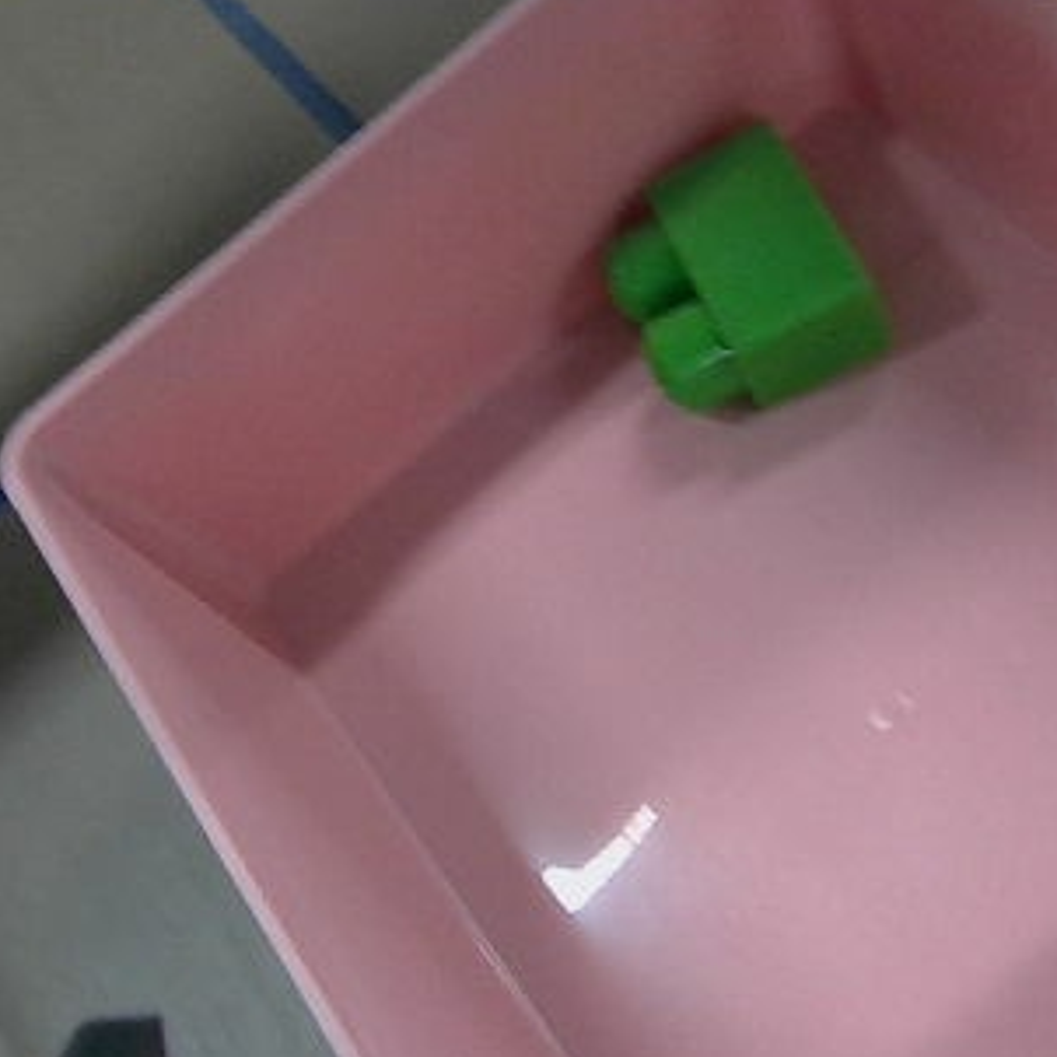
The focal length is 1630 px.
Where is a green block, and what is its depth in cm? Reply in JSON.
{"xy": [750, 295], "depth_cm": 40.9}
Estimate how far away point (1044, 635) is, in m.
0.38
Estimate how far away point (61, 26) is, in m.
0.60
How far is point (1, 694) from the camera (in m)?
0.48
